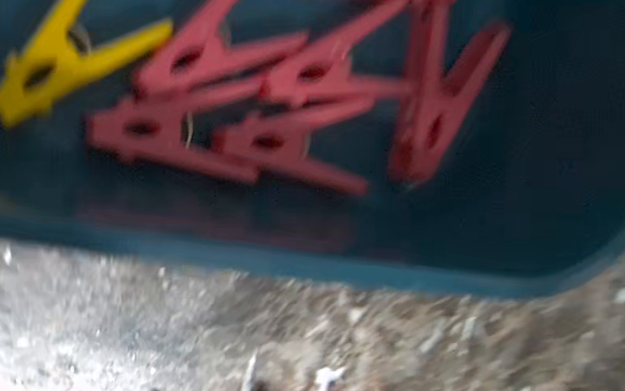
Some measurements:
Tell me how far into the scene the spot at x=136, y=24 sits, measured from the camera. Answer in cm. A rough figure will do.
The depth is 16 centimeters.

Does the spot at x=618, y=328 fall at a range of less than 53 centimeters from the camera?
Yep.

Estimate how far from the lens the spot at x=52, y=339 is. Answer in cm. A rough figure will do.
The depth is 16 centimeters.

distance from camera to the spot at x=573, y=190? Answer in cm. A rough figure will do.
Around 20 centimeters.

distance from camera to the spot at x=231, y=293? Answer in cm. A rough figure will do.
Roughly 19 centimeters from the viewpoint.

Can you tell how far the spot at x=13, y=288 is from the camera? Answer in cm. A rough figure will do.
It's 15 centimeters away.

